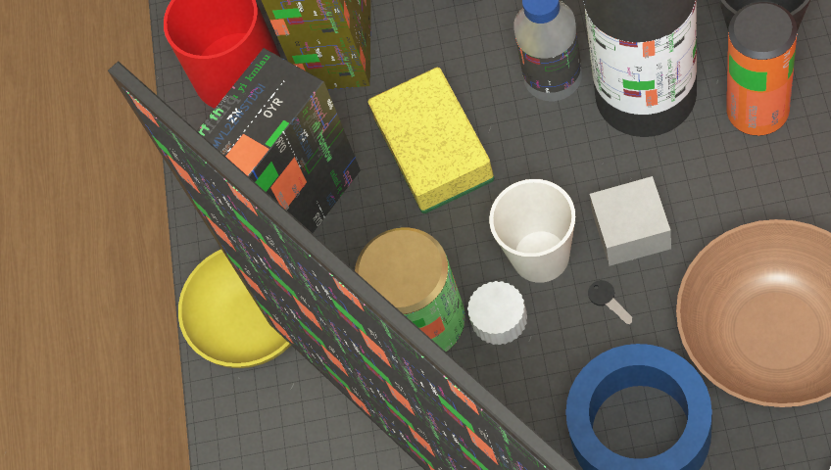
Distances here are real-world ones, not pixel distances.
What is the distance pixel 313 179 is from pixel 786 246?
1.288 ft

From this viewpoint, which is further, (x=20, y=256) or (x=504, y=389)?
(x=20, y=256)

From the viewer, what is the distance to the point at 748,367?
1305mm

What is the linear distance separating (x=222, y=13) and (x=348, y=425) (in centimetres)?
40.5

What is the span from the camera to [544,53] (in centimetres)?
137.0

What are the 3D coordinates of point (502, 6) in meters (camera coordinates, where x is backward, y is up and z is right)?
(-1.492, 0.209, 0.079)

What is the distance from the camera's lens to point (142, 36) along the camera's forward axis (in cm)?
263.3

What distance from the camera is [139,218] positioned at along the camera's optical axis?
2491mm

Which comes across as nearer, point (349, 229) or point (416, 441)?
point (416, 441)

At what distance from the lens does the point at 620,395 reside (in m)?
1.318

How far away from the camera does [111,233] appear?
2.488 m

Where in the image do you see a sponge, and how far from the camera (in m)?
[431, 140], 1.401 m

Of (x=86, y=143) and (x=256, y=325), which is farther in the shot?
(x=86, y=143)

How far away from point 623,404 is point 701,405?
8.0cm

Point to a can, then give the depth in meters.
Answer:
(760, 68), 1.291 meters

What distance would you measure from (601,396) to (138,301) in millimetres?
1262

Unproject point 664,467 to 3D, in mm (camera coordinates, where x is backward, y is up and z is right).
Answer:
(-1238, -176, 189)

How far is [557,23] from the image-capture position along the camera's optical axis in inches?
53.30

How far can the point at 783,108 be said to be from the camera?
136.3cm
